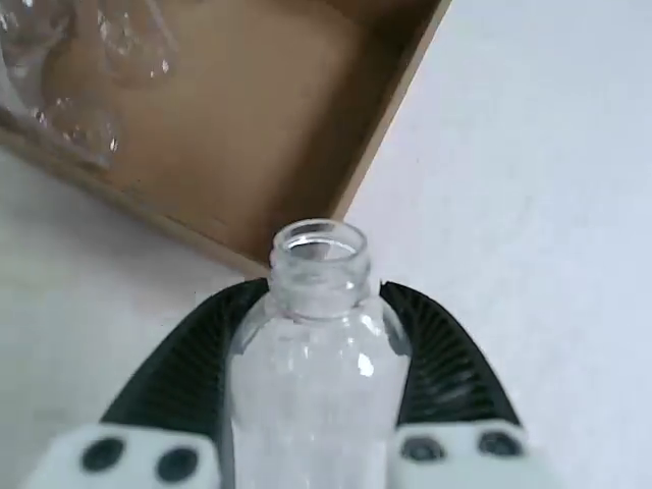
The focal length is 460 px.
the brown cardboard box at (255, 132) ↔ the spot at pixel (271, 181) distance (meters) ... 0.028
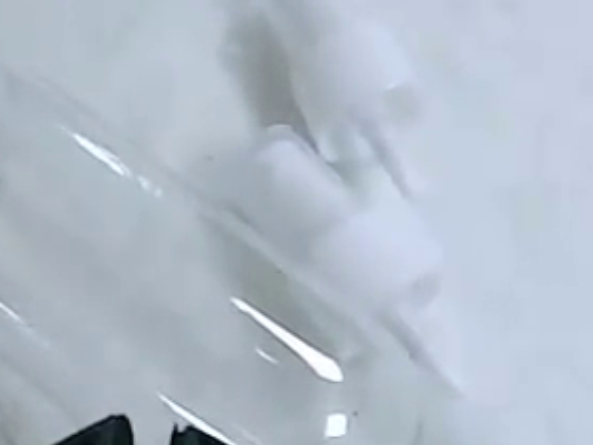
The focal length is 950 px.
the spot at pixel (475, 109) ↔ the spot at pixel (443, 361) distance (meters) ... 0.060
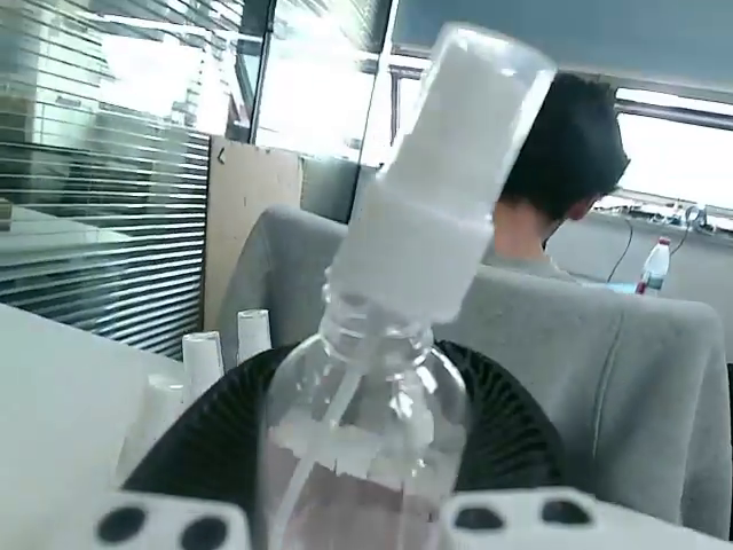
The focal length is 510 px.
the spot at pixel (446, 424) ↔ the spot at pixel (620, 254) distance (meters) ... 2.382
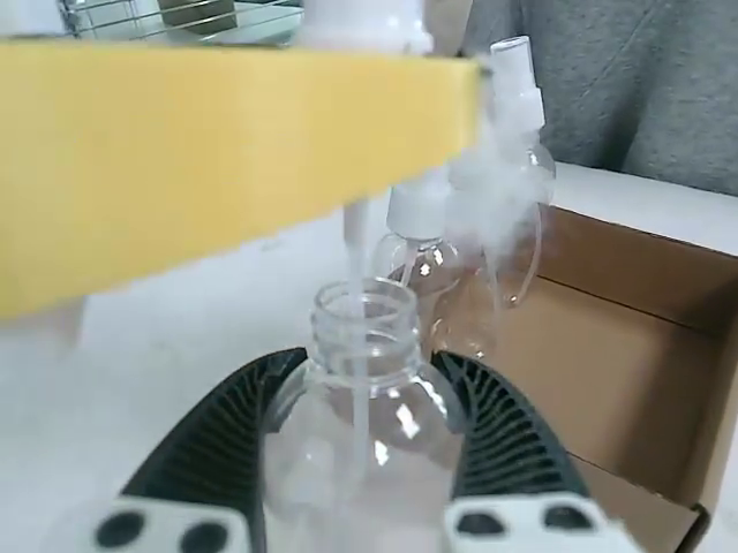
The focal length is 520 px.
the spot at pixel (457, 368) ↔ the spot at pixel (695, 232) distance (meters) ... 0.322
